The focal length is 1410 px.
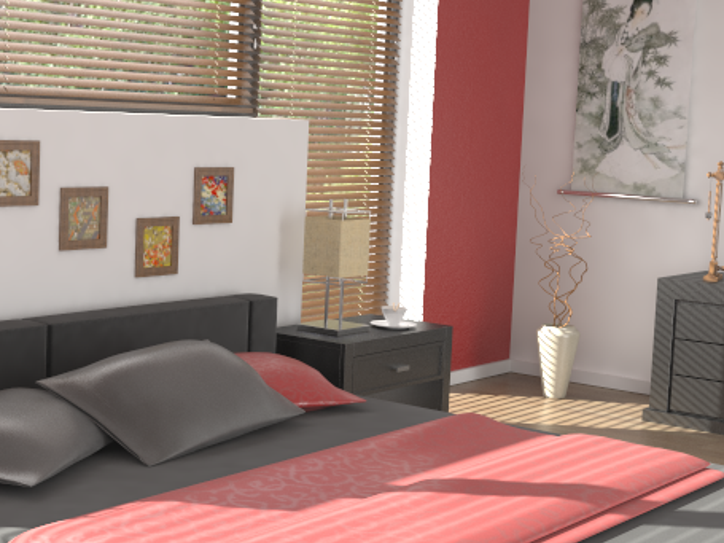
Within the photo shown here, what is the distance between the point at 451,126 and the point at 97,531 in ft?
12.4

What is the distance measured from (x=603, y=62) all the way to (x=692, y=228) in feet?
2.88

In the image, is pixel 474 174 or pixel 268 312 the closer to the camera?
pixel 268 312

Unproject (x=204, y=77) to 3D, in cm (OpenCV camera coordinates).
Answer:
(-61, -75, 539)

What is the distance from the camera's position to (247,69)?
5542mm

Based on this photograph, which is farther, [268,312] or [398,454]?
[268,312]

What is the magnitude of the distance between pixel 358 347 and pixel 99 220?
1064mm

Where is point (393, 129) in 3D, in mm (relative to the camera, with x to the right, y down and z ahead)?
(143, -640, 6376)

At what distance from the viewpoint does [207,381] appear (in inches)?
155

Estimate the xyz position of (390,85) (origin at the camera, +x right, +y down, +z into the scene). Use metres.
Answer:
(0.13, -0.83, 6.28)

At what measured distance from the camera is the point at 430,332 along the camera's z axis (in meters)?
5.41

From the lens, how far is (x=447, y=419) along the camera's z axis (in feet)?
13.5

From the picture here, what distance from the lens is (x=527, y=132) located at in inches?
271

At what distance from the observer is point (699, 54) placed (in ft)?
20.8

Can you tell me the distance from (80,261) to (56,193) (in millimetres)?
247

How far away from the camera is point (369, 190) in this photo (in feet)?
20.4

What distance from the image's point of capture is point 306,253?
17.2ft

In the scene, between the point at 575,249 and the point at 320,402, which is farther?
the point at 575,249

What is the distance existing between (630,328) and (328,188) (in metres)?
1.65

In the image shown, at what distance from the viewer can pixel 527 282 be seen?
6.94m

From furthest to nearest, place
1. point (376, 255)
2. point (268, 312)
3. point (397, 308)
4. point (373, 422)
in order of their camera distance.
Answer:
1. point (376, 255)
2. point (397, 308)
3. point (268, 312)
4. point (373, 422)

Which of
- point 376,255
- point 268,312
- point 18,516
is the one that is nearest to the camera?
point 18,516

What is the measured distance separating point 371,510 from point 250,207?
2.23 meters
